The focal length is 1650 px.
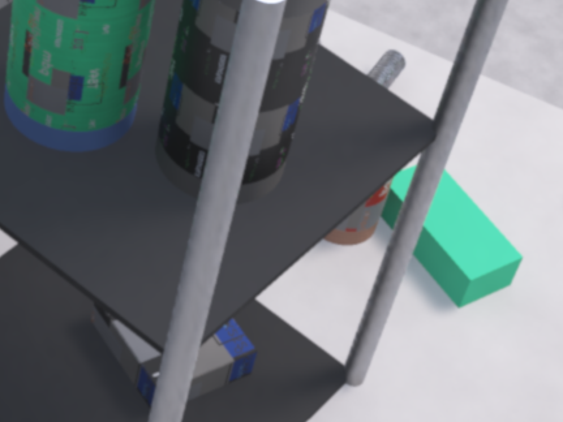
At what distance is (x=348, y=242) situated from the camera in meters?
1.16

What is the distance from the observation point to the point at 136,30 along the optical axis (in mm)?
805

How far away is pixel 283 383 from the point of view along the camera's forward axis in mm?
1066

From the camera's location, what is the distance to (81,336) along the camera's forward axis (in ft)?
3.48

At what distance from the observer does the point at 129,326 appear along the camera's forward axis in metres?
0.79

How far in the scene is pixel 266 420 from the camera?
3.426 ft

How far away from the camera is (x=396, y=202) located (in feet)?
3.82

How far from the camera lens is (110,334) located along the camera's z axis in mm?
1049

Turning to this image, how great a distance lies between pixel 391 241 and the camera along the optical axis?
0.98 m
